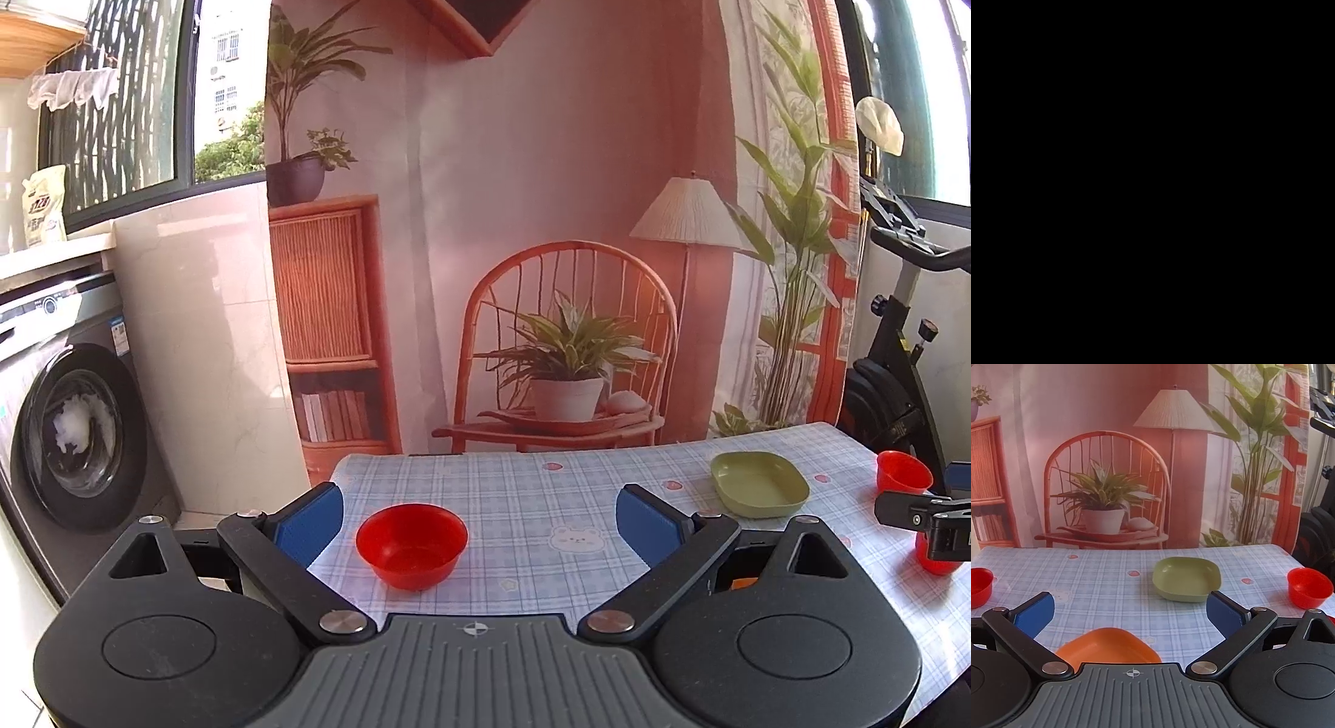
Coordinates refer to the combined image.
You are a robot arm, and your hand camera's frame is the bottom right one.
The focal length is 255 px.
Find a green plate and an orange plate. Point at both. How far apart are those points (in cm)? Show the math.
Green plate: pixel (1186, 578), depth ~ 56.8 cm
Orange plate: pixel (1107, 646), depth ~ 38.4 cm
Offset in the image plane ~ 18.3 cm
Depth offset = 56.8 - 38.4 = 18.4 cm
Total distance = sqrt(offset in the image plane**2 + depth offset**2) = sqrt(18.3**2 + 18.4**2) = 26.0 cm
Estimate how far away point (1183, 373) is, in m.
0.63
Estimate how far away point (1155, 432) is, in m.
0.72
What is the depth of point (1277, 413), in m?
0.66
